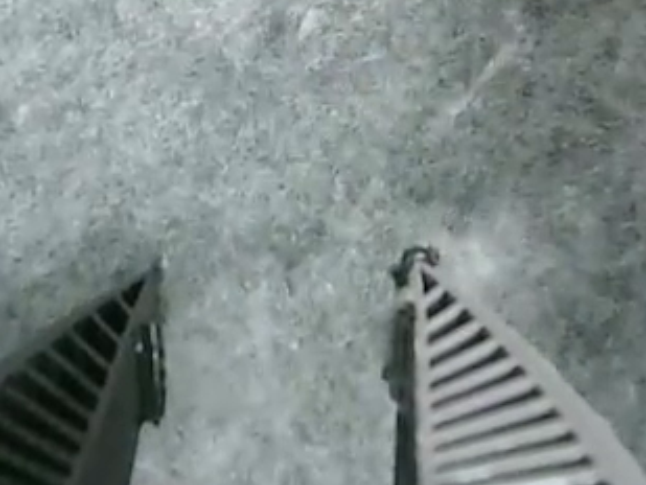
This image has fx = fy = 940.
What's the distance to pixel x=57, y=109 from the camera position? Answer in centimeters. 18.4 centimeters
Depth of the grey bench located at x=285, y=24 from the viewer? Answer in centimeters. 19.5 centimeters
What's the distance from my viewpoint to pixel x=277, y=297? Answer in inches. 6.9 inches
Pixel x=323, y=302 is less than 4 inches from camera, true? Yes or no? no
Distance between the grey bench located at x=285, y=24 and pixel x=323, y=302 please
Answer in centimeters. 6.0 centimeters
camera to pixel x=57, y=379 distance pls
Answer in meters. 0.110 meters
